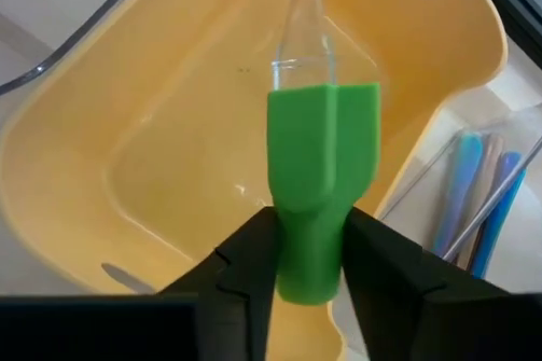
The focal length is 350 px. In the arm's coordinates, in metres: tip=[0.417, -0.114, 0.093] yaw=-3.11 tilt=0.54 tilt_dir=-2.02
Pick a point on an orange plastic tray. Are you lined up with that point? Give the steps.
Orange plastic tray: pixel (80, 178)
Going straight down, the gripper lands at: (315, 226)
Offset right in the picture ≈ -0.088 m
Offset up in the picture ≈ 0.019 m
Picture right, in the arm's axes = (cos(yaw), sin(yaw)) = (cos(-3.11), sin(-3.11)) = (-1.000, -0.032)
Picture up, in the arm's axes = (-sin(yaw), cos(yaw)) = (0.032, -1.000)
Move = offset right × picture right + offset up × picture up = -0.088 × (-1.000, -0.032) + 0.019 × (0.032, -1.000) = (0.089, -0.016) m
New position = tip + move = (0.417, -0.114) + (0.089, -0.016) = (0.506, -0.130) m
Distance to move = √(0.089² + (-0.016)²) = 0.090 m
Lined up (within 0.02 m)? 0.090 ≥ 0.02, so no
